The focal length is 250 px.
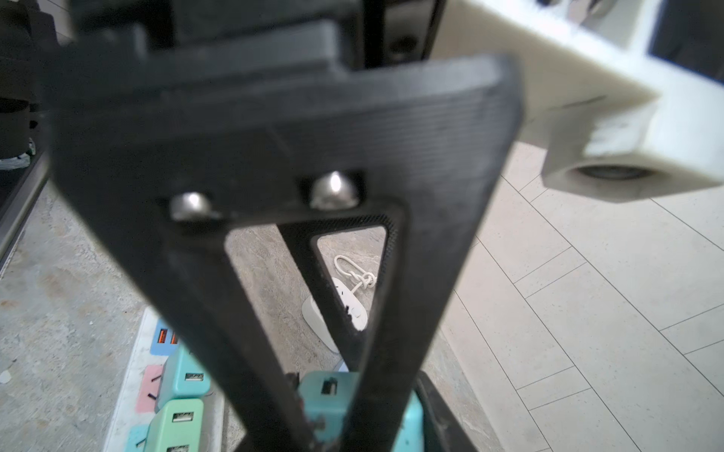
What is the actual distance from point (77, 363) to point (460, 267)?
1.031 feet

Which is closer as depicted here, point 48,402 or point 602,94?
point 602,94

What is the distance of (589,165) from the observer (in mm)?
70

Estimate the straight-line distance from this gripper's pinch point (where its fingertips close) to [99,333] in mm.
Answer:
269

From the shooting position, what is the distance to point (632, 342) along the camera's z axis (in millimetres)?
443

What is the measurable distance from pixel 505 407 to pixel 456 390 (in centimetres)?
12.6

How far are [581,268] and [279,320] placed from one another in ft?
1.93

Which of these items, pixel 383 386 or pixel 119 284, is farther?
pixel 119 284

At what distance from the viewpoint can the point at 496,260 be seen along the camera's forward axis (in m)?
0.62

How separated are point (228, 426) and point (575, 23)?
33.7 centimetres

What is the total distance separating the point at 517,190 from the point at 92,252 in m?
0.78

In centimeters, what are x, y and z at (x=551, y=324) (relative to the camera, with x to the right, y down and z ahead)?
(42.2, 15.7, 52.6)

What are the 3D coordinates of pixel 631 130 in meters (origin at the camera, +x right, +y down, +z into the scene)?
(0.067, -0.025, 0.060)

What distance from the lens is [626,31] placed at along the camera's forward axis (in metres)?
0.06

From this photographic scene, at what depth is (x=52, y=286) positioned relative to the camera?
23.3cm

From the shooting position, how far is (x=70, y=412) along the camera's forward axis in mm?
195

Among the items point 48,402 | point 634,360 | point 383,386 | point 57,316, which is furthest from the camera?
point 634,360

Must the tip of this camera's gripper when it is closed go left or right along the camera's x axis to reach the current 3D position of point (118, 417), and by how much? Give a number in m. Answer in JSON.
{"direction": "left", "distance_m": 0.171}

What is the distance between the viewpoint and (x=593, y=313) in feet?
1.59

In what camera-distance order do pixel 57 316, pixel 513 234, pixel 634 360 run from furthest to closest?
pixel 513 234 > pixel 634 360 > pixel 57 316

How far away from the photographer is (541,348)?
53.1cm

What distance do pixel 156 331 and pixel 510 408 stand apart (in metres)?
0.67

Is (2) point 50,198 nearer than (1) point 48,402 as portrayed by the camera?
No

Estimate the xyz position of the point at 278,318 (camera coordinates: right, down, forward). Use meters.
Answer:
(-0.100, 0.101, 0.363)

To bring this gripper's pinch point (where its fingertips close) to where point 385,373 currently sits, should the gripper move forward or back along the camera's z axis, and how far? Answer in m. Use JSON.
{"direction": "back", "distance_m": 0.046}

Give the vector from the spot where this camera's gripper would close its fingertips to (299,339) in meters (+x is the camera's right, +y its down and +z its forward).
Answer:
(-0.069, 0.079, 0.272)

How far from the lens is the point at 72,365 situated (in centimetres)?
21.1
